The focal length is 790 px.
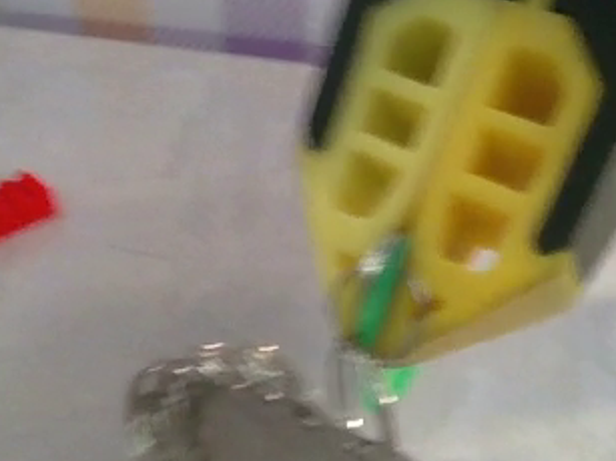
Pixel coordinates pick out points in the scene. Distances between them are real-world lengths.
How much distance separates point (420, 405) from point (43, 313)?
0.211 metres

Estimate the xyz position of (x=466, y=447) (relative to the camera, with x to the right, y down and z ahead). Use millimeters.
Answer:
(71, 98, 352)

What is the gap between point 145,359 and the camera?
15.76 inches

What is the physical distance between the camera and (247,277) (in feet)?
1.495

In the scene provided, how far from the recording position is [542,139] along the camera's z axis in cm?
11.9

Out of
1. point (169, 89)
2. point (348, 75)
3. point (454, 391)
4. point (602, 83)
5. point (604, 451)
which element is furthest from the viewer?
point (169, 89)

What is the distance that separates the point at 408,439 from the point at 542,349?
95mm

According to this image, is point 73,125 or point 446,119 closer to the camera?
point 446,119

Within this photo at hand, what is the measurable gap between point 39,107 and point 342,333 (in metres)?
0.563

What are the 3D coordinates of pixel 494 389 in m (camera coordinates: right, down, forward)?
(0.090, 0.078, 0.381)

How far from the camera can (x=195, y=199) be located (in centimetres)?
52.4

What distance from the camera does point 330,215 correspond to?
0.137m

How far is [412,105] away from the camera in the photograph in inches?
5.10

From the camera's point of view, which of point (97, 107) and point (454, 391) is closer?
point (454, 391)

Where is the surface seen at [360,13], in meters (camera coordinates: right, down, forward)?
(0.009, -0.036, 0.133)

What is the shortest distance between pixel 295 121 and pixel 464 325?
49.7 cm

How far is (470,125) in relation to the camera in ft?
0.405

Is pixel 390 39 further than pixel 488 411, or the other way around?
pixel 488 411

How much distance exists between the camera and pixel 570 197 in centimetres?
11.7

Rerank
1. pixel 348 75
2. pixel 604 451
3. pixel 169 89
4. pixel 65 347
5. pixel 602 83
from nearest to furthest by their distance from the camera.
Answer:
pixel 602 83
pixel 348 75
pixel 604 451
pixel 65 347
pixel 169 89

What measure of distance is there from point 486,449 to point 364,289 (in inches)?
9.69

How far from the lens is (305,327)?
419mm
